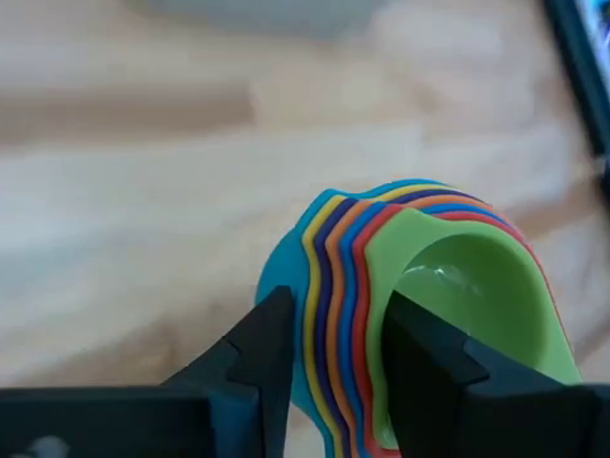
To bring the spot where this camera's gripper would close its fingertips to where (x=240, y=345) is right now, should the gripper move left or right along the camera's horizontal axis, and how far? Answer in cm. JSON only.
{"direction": "left", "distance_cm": 1.8}

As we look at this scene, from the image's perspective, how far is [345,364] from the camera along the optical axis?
96 mm

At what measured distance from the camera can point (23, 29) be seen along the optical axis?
19.3 cm

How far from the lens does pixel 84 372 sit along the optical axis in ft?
0.59

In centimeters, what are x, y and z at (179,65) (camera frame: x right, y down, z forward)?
(-7.3, -9.5, 23.8)

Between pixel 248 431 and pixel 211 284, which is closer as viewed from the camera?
pixel 248 431

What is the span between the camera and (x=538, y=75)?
0.50 meters

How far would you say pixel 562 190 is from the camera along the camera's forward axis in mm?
472

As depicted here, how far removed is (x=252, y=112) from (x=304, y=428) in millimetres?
194

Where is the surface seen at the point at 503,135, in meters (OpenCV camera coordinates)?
(0.203, -0.096, 0.426)

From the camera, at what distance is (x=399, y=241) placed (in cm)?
10.2

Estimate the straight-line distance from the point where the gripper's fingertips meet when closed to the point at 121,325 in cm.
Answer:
12.8

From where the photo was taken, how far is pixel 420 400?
7.4 centimetres

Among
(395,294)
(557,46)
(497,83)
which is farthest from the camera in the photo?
(557,46)

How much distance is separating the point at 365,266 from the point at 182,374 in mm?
51

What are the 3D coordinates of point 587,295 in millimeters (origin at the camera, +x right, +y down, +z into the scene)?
(308, 73, 453)

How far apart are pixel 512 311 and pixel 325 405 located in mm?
64

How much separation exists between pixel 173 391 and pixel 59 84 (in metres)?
0.21

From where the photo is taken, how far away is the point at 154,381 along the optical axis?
0.20 meters

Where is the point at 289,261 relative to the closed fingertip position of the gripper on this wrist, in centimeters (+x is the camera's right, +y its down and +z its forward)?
(-1.2, -1.1, 0.6)

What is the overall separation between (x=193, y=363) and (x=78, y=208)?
0.16m

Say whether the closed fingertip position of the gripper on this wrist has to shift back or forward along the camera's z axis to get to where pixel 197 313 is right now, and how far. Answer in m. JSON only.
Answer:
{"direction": "forward", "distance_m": 0.105}

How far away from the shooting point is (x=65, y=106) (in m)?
0.20

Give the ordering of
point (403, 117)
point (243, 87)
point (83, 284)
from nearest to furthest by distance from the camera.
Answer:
point (83, 284) < point (243, 87) < point (403, 117)

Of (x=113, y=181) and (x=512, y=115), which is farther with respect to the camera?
(x=512, y=115)

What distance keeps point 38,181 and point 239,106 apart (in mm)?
122

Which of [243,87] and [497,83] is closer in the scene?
[243,87]
